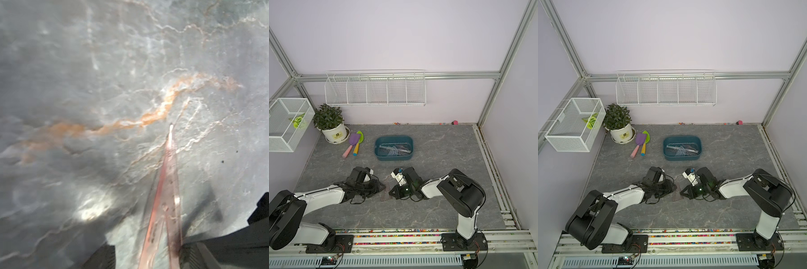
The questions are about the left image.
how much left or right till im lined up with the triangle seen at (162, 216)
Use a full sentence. The lateral move that lines the hand up with the triangle seen at (162, 216) is 1.0 centimeters right.
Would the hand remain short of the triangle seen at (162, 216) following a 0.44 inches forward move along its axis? yes
